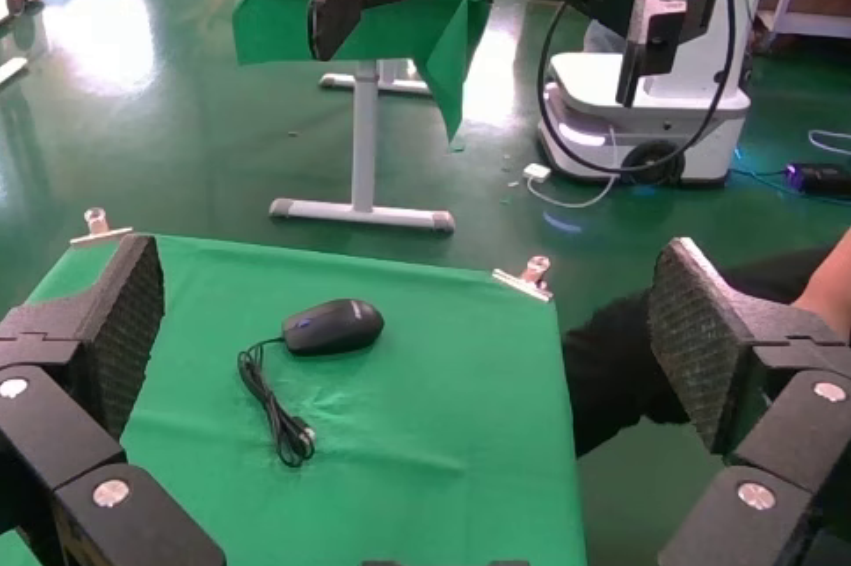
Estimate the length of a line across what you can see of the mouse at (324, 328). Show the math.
Actual size ≈ 10.1 cm
Endpoints: (284, 333), (382, 321)
Apparent size = sqrt((382 - 284)^2 + (333 - 321)^2) = 99 px
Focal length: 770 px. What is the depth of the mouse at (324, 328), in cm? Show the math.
Distance = focal length * actual size / apparent size = 770 * 10.1 / 99 = 78.6 cm
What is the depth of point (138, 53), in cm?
304.8
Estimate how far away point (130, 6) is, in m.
3.508
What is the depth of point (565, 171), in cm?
236.4
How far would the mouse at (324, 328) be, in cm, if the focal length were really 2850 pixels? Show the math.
Distance = focal length * actual size / apparent size = 2850 * 10.1 / 99 = 290.8 cm
